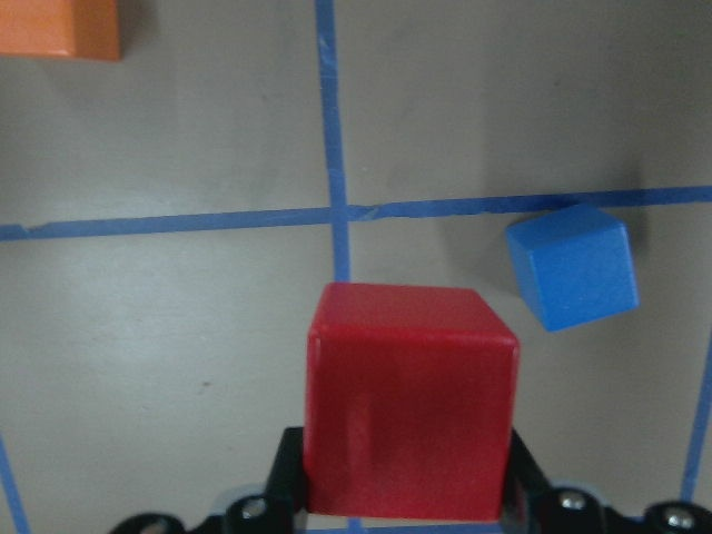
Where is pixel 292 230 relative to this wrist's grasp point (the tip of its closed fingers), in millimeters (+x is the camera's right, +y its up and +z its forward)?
(-53, 80, 149)

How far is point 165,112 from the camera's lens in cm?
28.8

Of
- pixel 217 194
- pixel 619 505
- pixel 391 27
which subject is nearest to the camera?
pixel 391 27

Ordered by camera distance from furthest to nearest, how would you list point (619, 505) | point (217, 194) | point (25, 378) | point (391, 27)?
point (619, 505)
point (25, 378)
point (217, 194)
point (391, 27)

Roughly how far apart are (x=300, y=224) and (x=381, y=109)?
8.1 cm

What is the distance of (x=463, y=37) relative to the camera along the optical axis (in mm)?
276

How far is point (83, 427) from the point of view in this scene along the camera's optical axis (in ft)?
1.15

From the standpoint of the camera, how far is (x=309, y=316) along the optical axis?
325mm

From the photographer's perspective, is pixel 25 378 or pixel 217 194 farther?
pixel 25 378

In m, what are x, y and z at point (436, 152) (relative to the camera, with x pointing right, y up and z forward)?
(0.042, 0.063, 0.294)

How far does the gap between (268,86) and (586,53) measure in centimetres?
17.4

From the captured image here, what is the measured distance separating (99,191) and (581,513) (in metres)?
0.29

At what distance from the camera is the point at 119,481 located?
0.36 m

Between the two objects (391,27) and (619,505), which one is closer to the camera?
(391,27)

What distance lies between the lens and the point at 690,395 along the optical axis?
0.34m

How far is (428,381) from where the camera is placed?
0.12 metres

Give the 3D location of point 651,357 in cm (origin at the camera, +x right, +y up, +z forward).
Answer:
(18.8, -6.1, 33.3)

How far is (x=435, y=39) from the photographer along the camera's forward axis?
10.86 inches

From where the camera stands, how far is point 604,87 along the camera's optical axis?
0.928 ft

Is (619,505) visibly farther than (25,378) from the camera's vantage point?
Yes

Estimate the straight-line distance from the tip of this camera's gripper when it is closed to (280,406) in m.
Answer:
0.20

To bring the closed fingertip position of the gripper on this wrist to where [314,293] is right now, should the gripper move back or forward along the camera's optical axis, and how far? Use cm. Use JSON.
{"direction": "forward", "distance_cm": 16.1}

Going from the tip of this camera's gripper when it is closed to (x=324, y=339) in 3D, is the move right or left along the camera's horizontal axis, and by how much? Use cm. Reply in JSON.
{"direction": "left", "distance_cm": 2.0}

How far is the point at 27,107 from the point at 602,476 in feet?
1.43

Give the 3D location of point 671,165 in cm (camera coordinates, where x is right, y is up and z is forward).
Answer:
(17.8, 5.7, 29.5)

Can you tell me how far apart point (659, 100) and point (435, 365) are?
24.9 centimetres

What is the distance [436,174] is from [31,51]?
0.687ft
